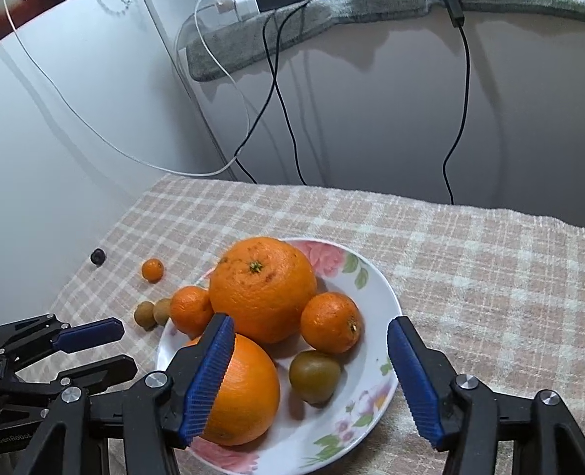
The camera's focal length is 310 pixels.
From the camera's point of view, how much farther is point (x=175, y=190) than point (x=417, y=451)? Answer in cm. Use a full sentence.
The depth of point (x=175, y=190) exceeds that of point (x=417, y=451) by 32.5 cm.
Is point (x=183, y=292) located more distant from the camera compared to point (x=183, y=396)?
Yes.
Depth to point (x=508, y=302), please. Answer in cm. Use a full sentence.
The camera is separated from point (x=508, y=302) by 17.7 cm.
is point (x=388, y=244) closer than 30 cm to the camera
Yes.
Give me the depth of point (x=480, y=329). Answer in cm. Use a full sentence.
Measured from the camera, point (x=480, y=329) is 17.3 cm away.
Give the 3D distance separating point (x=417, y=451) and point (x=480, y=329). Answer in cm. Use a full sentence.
Taking depth into account, point (x=417, y=451) and point (x=480, y=329) are 9.2 cm apart.
